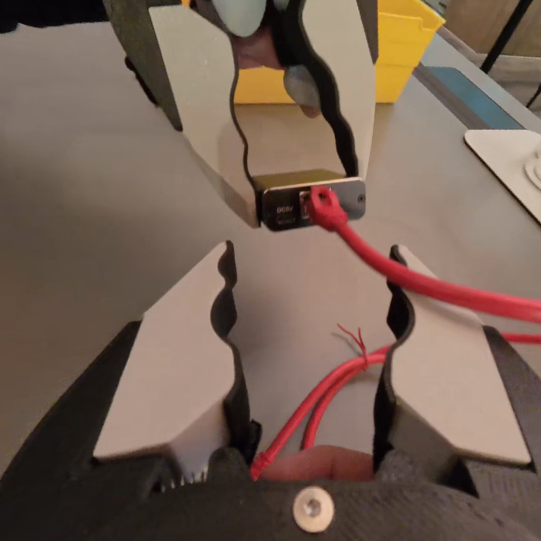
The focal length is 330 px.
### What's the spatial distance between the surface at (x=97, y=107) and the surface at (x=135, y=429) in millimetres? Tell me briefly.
About 358 mm.

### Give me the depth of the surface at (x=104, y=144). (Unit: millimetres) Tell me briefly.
Estimated at 315 mm.

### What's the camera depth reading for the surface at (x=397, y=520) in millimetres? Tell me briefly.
Roughly 45 mm.

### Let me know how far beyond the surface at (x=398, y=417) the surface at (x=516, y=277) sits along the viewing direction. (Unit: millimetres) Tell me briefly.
222 mm, approximately.

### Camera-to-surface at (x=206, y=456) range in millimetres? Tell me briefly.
Somewhere near 69 mm.

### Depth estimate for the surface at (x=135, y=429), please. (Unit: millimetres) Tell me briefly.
Its depth is about 67 mm.

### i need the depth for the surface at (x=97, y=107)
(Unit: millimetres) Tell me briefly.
Looks like 344 mm.

